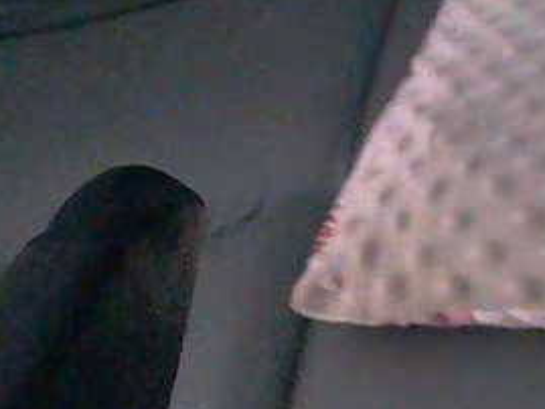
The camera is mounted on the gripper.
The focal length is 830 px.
The depth of point x=290, y=51 is 23.4 inches.
Seen from the camera, of point x=110, y=138 and point x=197, y=211 the further one is point x=110, y=138.
Of point x=420, y=205 and point x=213, y=114, the one nearer the lens is point x=420, y=205.
The z-distance from the camera to point x=493, y=345 is 13.1 inches.
A straight line from point x=493, y=345 to point x=213, y=114 would be 11.8 inches long.
As the crow flies, point x=110, y=138 to point x=78, y=128 is 1.5 inches.
